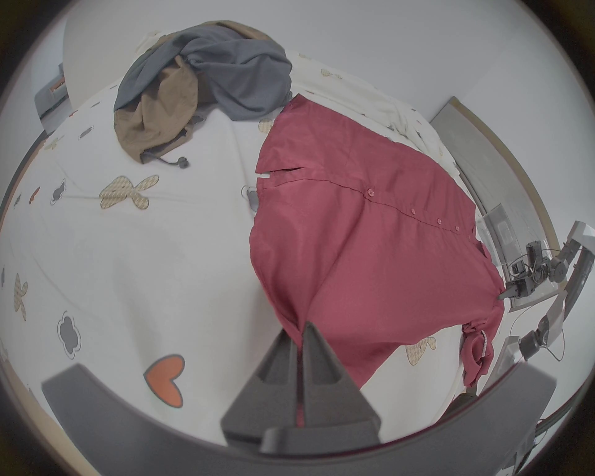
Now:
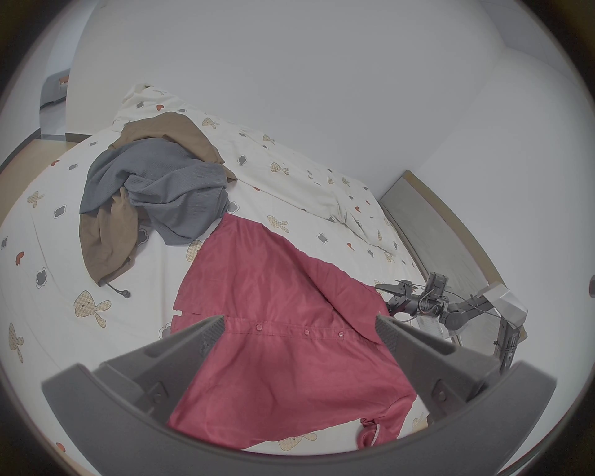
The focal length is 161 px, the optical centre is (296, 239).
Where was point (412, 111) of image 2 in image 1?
out of view
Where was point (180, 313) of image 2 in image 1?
[268, 175]
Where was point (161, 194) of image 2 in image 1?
[233, 53]
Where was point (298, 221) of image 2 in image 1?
[362, 121]
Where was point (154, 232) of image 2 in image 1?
[214, 111]
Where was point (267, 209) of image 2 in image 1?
[329, 106]
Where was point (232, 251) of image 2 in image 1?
[313, 125]
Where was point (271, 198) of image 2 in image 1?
[329, 100]
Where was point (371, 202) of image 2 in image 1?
[422, 122]
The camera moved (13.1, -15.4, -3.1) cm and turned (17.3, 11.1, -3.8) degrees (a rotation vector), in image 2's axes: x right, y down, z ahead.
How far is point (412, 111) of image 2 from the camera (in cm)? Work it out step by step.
Match in image 1: out of view, so can't triangulate
Estimated depth ≈ 80.8 cm
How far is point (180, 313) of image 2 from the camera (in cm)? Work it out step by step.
Match in image 1: (268, 175)
Lens distortion: too large to triangulate
Estimated depth ≈ 22.5 cm
